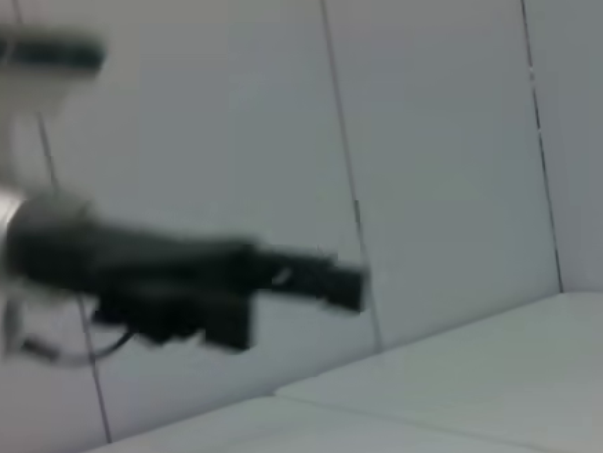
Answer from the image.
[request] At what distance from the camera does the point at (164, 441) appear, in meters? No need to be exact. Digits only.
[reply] 0.86
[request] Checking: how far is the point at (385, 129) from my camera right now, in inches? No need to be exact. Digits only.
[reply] 42
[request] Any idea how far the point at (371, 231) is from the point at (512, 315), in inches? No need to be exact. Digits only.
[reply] 10
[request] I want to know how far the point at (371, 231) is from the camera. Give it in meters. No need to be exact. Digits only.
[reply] 1.07
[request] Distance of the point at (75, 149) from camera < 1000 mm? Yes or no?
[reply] yes
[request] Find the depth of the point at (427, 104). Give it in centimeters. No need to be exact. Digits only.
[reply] 112
